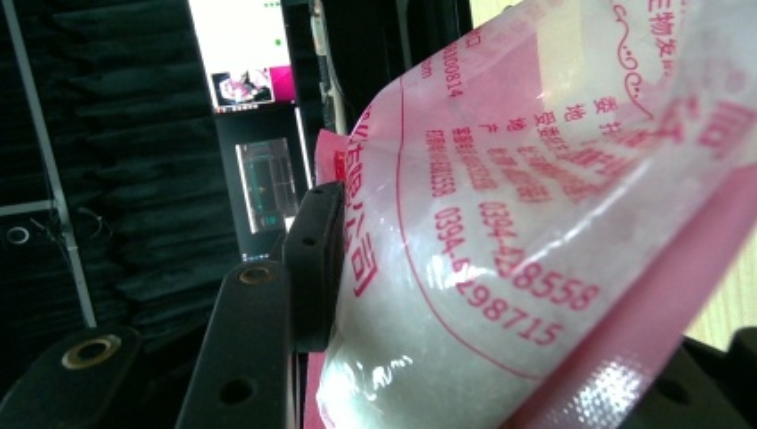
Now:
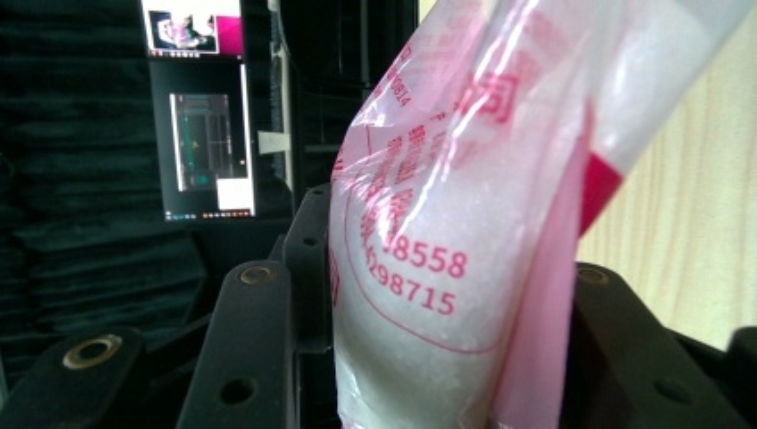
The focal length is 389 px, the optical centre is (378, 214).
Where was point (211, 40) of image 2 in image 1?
[266, 90]
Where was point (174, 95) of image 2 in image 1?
[239, 146]
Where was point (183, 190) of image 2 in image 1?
[255, 232]
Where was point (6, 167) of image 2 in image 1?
[106, 229]
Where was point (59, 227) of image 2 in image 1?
[152, 278]
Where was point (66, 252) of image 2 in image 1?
[159, 300]
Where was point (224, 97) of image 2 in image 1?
[283, 140]
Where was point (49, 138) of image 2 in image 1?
[137, 199]
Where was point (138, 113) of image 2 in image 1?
[208, 166]
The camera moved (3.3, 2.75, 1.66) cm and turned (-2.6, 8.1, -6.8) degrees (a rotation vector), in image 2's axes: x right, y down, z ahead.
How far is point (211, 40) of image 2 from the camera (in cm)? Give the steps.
Match in image 1: (266, 90)
Lens distortion: small
Corrected for the turn = (266, 90) rotated by (2.6, -8.1, 6.8) degrees = (219, 47)
Shift in x = 219 - 211 = 8 px, too small to triangulate
Depth ~ 166.6 cm
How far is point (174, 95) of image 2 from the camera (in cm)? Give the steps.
Match in image 1: (239, 146)
Lens distortion: small
Corrected for the turn = (239, 146) rotated by (2.6, -8.1, 6.8) degrees = (183, 102)
Shift in x = 183 - 174 = 9 px, too small to triangulate
Depth ~ 167.0 cm
